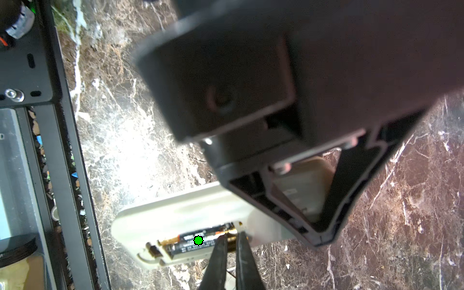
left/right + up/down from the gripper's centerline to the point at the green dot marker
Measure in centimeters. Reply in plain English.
To line the gripper up with the point at the green dot marker, it should move 1.7 centimetres to the left and 0.1 centimetres up.
